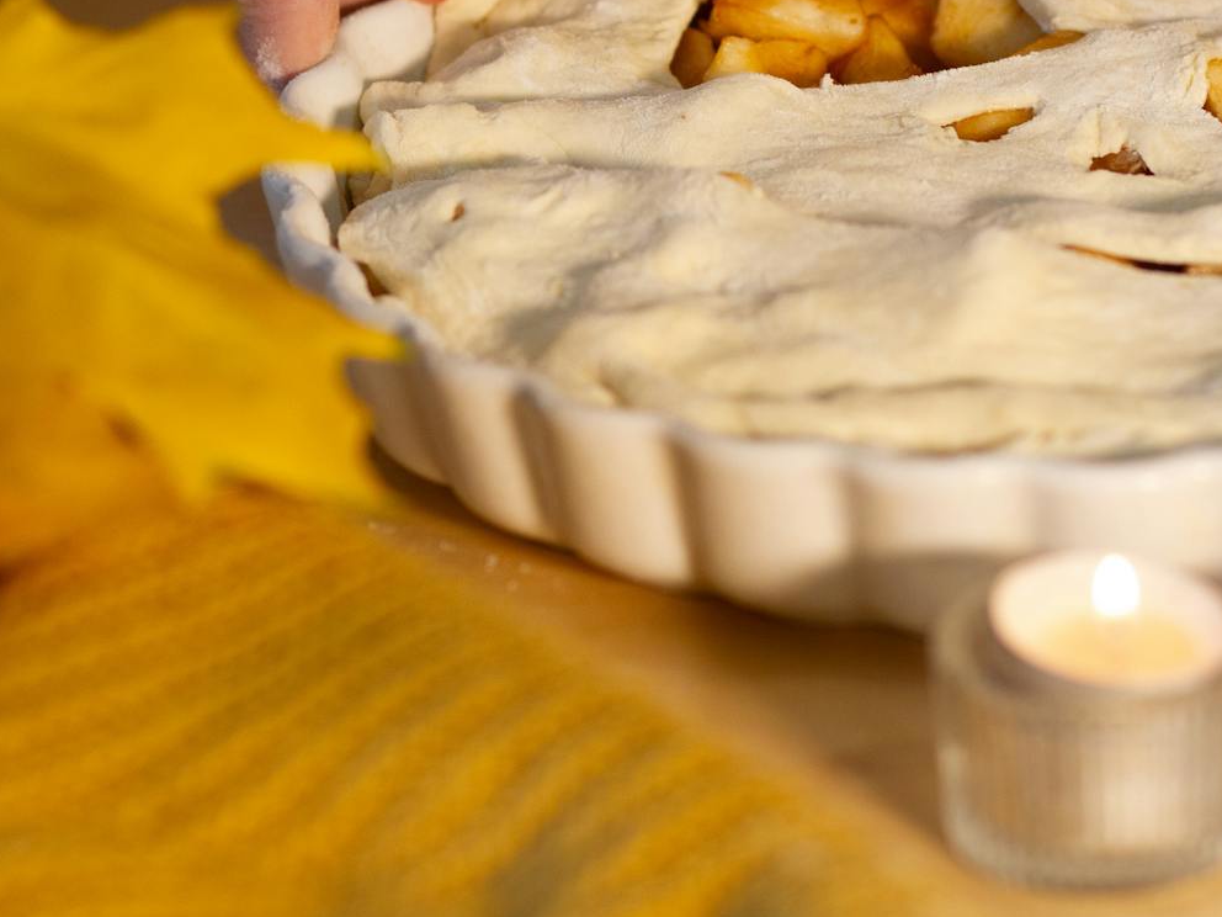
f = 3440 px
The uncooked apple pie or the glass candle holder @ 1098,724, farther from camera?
It would be the uncooked apple pie.
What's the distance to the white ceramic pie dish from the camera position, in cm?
Its depth is about 52 cm.
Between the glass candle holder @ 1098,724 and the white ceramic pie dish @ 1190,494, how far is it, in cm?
Straight line: 5 cm.
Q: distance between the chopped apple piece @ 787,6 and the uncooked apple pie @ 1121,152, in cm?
That's roughly 9 cm.
